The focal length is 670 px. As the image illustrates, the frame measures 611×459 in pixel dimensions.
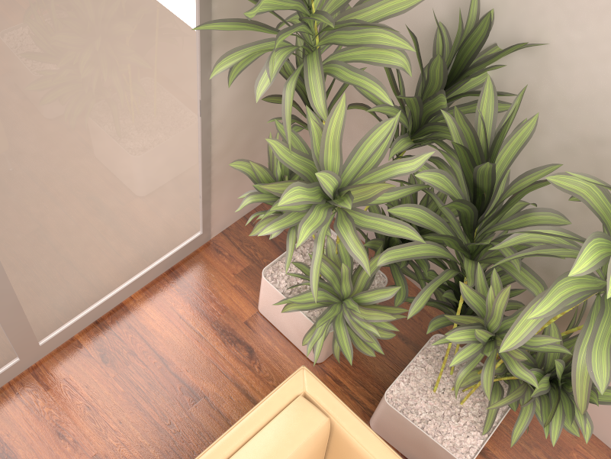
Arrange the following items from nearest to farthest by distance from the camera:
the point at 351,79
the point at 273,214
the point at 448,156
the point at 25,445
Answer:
the point at 351,79, the point at 448,156, the point at 273,214, the point at 25,445

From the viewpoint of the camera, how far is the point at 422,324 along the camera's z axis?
326 centimetres

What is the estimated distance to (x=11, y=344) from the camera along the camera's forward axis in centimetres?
266

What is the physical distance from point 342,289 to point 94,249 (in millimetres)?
1022

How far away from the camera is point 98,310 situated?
9.85ft

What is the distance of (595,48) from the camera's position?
2.11 metres

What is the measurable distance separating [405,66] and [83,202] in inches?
48.8

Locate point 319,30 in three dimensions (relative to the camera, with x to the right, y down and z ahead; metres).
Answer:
(0.04, -0.58, 2.05)

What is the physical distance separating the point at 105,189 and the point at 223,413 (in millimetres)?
1088

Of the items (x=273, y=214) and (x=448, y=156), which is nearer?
(x=448, y=156)

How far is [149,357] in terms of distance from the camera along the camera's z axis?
2.98 m

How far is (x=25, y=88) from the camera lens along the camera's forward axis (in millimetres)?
1952

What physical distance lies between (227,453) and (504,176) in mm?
1188

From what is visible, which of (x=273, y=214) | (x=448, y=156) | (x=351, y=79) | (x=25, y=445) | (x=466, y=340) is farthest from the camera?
(x=25, y=445)

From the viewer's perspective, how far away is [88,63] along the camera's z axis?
2.08 metres

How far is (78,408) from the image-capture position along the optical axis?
9.19 feet

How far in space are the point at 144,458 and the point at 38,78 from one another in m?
1.57

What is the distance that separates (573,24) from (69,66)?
1515 mm

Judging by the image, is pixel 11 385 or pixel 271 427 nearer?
pixel 271 427

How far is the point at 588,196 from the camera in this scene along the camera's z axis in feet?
5.38

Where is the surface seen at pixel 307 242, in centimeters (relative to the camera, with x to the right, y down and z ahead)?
(1, 6, 313)

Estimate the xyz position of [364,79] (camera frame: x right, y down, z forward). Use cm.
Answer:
(16, -41, 192)

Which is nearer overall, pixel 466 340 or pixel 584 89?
pixel 466 340
